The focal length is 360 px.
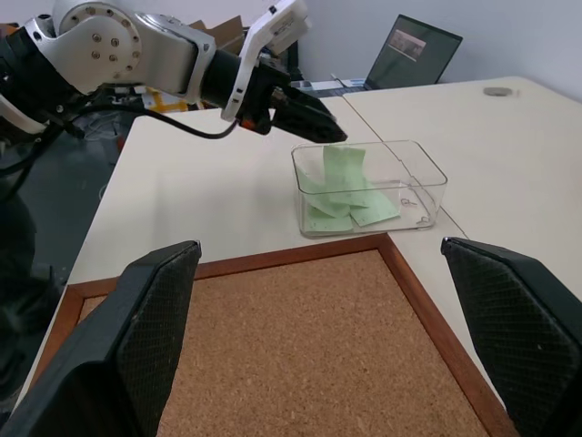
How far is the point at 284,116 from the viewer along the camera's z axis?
0.34 metres

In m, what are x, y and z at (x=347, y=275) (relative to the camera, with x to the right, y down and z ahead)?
(0.052, 0.049, 0.310)

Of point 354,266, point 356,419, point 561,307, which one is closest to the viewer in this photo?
point 561,307

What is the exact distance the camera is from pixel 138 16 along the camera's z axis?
0.26 meters

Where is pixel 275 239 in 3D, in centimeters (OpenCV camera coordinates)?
(-1.2, 2.4, 38.7)

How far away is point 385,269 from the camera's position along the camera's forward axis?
315 millimetres

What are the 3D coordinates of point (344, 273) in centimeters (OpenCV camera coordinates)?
(4.9, 4.8, 31.2)

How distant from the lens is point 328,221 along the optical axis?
379 mm

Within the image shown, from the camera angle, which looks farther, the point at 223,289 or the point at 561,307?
the point at 223,289

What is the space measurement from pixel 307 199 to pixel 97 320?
0.31 meters

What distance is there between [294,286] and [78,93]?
22.8 centimetres

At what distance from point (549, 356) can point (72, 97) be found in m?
0.32

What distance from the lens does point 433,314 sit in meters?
0.27

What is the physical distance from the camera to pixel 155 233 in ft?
1.33

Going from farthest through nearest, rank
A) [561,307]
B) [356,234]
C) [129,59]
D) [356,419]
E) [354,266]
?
[356,234], [354,266], [129,59], [356,419], [561,307]

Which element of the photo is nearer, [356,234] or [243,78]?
[243,78]

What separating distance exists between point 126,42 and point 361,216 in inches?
10.35

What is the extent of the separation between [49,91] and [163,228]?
185 millimetres

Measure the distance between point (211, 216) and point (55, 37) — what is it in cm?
22.7

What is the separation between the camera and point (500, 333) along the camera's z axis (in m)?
0.07

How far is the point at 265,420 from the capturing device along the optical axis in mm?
216

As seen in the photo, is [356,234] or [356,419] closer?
[356,419]

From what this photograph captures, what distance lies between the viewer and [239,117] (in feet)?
1.09
